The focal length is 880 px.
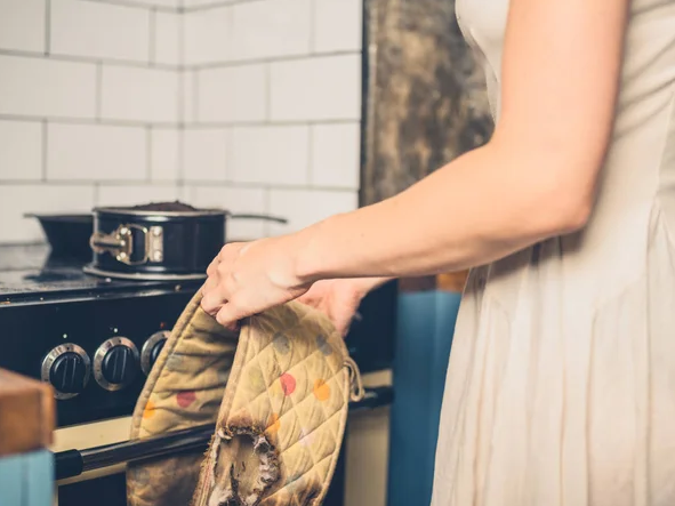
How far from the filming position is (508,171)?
2.17ft

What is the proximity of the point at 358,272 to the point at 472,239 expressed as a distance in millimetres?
117

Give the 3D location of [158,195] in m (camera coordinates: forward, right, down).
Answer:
(1.75, -0.36, -0.11)

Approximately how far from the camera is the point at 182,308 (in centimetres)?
110

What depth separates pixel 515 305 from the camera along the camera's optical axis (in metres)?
0.82

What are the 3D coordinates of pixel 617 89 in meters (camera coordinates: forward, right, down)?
(0.67, 0.21, -0.12)

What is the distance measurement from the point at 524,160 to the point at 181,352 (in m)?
0.49

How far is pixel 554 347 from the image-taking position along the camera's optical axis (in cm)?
79

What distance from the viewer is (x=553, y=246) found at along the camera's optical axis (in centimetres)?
80

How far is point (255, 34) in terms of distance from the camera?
1610 millimetres

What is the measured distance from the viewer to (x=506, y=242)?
701 millimetres

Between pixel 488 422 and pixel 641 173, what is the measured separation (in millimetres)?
266

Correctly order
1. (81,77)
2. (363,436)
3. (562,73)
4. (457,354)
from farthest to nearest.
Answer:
(81,77), (363,436), (457,354), (562,73)

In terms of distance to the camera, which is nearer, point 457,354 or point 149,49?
point 457,354

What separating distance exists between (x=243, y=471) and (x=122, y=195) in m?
0.91

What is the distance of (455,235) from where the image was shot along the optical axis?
0.70 m

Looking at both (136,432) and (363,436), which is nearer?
(136,432)

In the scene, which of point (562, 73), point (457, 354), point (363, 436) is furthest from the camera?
point (363, 436)

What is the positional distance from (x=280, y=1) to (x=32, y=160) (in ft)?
1.72

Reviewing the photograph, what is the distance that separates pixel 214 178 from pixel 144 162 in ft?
0.47

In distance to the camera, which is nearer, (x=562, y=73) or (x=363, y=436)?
(x=562, y=73)

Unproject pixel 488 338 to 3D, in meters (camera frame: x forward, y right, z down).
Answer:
(0.83, 0.14, 0.08)

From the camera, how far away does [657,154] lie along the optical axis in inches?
30.1
